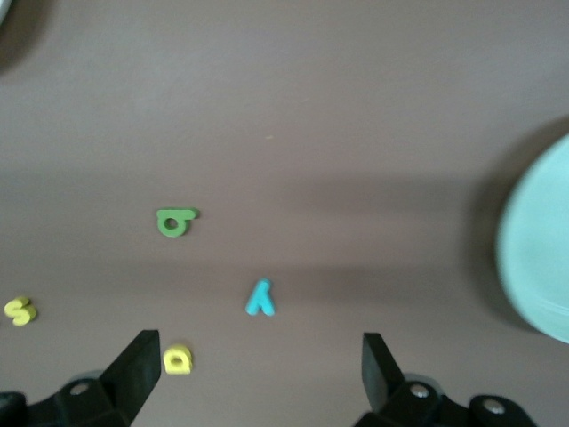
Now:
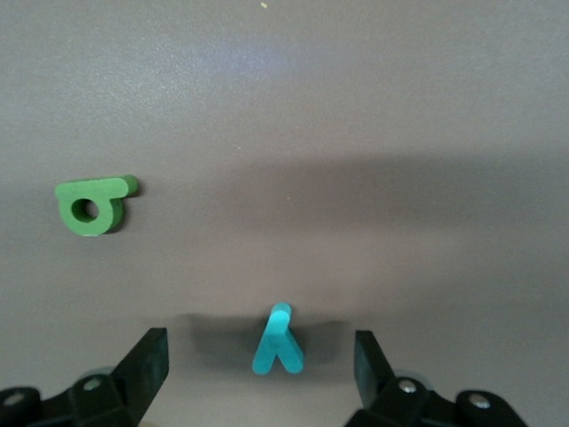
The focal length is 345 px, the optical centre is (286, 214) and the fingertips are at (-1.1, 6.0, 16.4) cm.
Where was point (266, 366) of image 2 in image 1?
[254, 311]
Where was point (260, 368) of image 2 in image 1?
[251, 311]
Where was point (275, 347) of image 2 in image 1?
[259, 301]
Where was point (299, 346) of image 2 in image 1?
[273, 301]
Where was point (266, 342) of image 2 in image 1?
[255, 297]
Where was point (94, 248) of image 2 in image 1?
[173, 243]
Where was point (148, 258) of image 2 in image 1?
[199, 250]
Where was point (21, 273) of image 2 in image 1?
[131, 253]
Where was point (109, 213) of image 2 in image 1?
[183, 226]
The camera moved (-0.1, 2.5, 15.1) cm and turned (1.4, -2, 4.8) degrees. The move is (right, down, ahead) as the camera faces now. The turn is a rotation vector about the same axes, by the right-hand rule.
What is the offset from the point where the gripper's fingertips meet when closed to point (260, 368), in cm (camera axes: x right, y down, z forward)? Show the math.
Match in image 1: (251, 311)
Lens distortion: small
Without the rotation = (251, 311) rotated by (-1.4, 2, -4.8) degrees = (272, 322)
Disparity in y = 322 - 368 = -46 px
Pixels from centre = 322 - 214 = 108 px
Depth = (focal length * move down - pixels from centre * move ahead) / disparity = (345 * 2.5 - 108 * 15.1) / (-46) = (862.5 - 1630.8) / (-46) = -768.3 / (-46) = 16.7 cm
Right of the camera = (x - centre x) * depth / focal length = (260 - 286) * 16.7 / 345 = -1.3 cm
Down from the camera = (y - centre y) * depth / focal length = (368 - 214) * 16.7 / 345 = 7.5 cm
Offset = (right, down, depth) - fingertips = (-1.3, 7.5, 16.7) - (-1.1, 6.0, 16.4) = (-0.2, 1.5, 0.3) cm
Between the fingers? maybe
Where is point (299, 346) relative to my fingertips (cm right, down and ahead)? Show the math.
Match in image 1: (273, 301)
Lens distortion: small
Without the rotation = (273, 301) rotated by (-1.4, 2, -4.8) degrees = (293, 310)
Disparity in y = 310 - 346 = -36 px
Pixels from centre = 310 - 214 = 96 px
Depth = (focal length * move down - pixels from centre * move ahead) / disparity = (345 * 2.5 - 96 * 15.1) / (-36) = (862.5 - 1449.6) / (-36) = -587.1 / (-36) = 16.3 cm
Right of the camera = (x - centre x) * depth / focal length = (299 - 286) * 16.3 / 345 = 0.6 cm
Down from the camera = (y - centre y) * depth / focal length = (346 - 214) * 16.3 / 345 = 6.2 cm
Offset = (right, down, depth) - fingertips = (0.6, 6.2, 16.3) - (-1.1, 6.0, 16.4) = (1.7, 0.2, -0.1) cm
Between the fingers? yes
